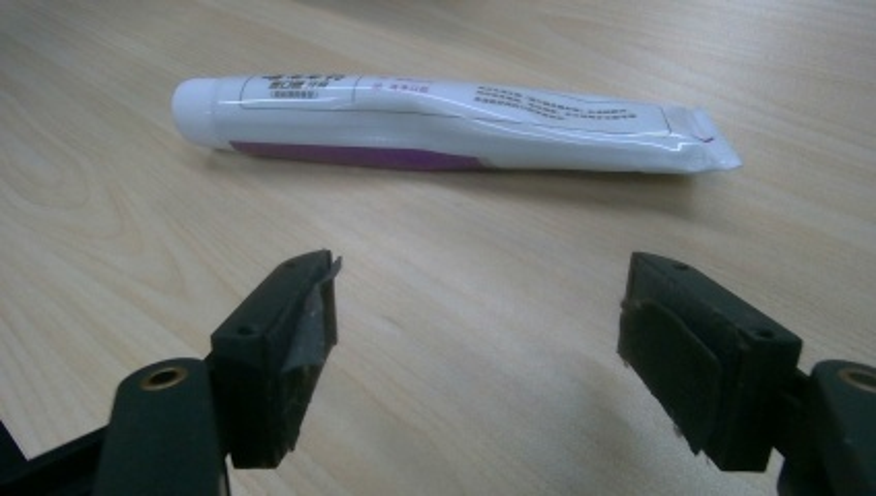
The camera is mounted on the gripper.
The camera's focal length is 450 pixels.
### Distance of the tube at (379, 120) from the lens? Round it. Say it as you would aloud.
Sixteen centimetres

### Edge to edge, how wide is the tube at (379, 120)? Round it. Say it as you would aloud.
Three centimetres

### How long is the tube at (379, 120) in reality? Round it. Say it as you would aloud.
Twenty centimetres

